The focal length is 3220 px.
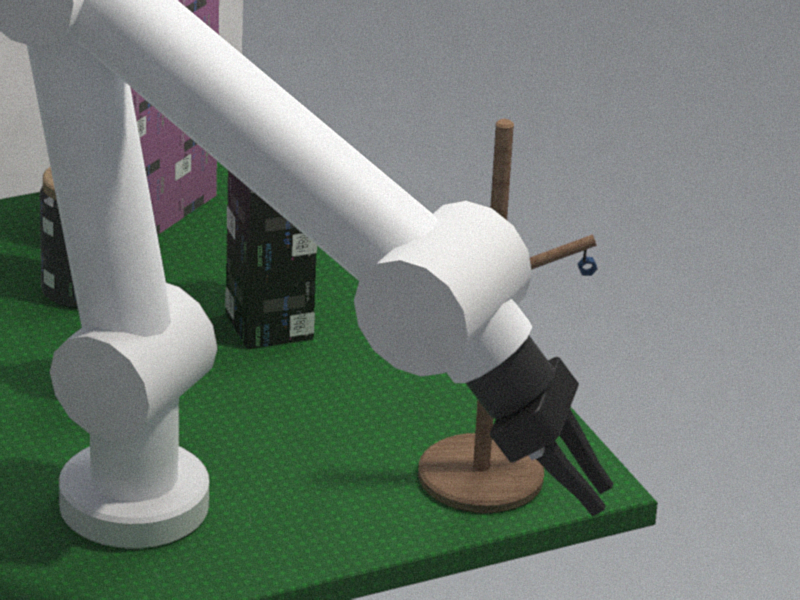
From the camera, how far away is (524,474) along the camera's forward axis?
308.2 centimetres

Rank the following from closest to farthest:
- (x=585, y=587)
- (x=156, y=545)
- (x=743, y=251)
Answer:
(x=156, y=545) < (x=585, y=587) < (x=743, y=251)

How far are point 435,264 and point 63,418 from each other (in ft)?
2.166

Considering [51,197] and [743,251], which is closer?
[51,197]

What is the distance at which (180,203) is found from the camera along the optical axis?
11.429ft

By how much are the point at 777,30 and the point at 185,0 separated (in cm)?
280.1

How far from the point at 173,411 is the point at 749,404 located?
2.083 m

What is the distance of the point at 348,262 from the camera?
8.803ft

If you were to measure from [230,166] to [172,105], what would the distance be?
0.234 feet

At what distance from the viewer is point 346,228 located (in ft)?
8.757

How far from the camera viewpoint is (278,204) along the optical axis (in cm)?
270.1

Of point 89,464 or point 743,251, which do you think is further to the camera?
point 743,251

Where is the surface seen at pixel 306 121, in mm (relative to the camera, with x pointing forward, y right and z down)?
(2701, -78, -150)

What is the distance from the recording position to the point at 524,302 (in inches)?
201.93

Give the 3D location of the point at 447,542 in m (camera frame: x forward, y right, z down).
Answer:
(3.006, 0.044, 0.226)

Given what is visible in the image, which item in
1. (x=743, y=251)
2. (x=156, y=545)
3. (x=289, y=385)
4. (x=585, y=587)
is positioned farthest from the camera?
(x=743, y=251)

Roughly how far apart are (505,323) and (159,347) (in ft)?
1.256

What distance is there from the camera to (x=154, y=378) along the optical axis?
2885mm

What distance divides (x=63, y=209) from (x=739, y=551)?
193.7 centimetres

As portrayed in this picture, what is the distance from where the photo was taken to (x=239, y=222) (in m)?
3.234

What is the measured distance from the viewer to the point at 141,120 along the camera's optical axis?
336.4cm

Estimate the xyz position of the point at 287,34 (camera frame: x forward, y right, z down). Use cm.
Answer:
(589.7, -20.6, -48.6)
